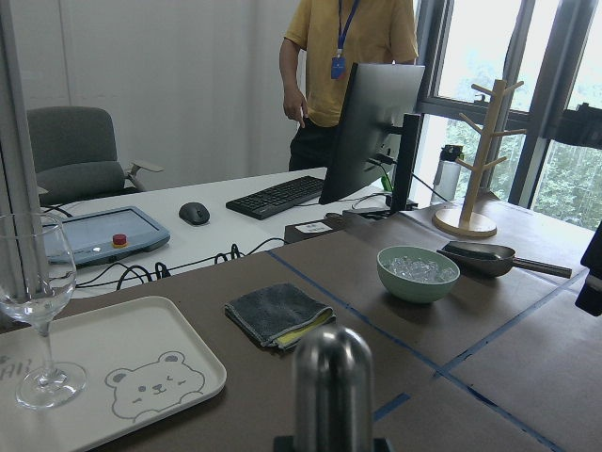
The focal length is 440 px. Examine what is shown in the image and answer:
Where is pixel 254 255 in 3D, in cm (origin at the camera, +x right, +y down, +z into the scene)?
(-8.8, 5.1, 82.2)

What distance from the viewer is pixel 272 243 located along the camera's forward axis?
3.648 feet

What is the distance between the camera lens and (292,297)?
26.44 inches

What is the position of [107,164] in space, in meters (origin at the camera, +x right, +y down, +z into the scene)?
(-0.921, -0.305, 2.080)

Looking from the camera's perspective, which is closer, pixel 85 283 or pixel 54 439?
pixel 54 439

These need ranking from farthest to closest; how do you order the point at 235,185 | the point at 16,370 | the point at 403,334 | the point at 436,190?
1. the point at 235,185
2. the point at 436,190
3. the point at 403,334
4. the point at 16,370

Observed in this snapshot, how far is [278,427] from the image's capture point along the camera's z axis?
465 millimetres

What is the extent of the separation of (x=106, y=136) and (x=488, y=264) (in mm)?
1871

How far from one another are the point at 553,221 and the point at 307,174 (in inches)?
33.51

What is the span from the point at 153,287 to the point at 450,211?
29.81 inches

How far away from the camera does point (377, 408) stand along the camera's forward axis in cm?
50.2

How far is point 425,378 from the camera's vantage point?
21.93 inches

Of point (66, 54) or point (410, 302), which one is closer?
point (410, 302)

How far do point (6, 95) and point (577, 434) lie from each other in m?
0.737

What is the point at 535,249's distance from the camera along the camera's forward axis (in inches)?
38.84

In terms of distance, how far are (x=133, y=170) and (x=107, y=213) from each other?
1.097 meters

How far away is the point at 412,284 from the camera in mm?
679

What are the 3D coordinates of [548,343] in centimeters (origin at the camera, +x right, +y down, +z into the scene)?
(36.9, 17.1, 65.1)

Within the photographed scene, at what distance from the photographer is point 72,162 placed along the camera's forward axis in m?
1.985

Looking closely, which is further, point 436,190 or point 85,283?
point 436,190

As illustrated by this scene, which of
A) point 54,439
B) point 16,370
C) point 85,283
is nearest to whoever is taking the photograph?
point 54,439

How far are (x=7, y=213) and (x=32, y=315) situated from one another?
6.53 inches

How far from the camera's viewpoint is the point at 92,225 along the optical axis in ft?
3.462
